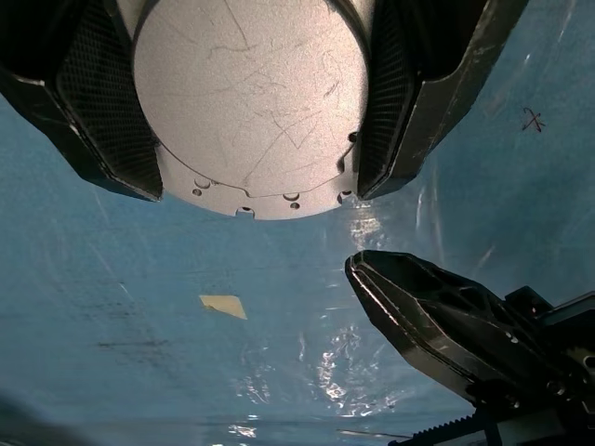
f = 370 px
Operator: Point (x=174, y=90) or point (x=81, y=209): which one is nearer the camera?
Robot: It's point (x=174, y=90).
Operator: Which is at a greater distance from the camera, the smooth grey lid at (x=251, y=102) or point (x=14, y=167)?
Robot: Point (x=14, y=167).
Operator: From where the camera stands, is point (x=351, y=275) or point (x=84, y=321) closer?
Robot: Point (x=351, y=275) is closer to the camera.
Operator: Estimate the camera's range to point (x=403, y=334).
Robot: It's roughly 10.3 centimetres from the lens.
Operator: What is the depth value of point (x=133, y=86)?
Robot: About 8.3 centimetres from the camera.
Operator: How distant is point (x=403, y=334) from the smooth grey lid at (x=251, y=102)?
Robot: Roughly 7.3 centimetres in a straight line.
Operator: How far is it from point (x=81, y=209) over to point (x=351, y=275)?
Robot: Best guess: 14.5 centimetres.
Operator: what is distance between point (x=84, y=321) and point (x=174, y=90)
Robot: The distance is about 23.6 centimetres.
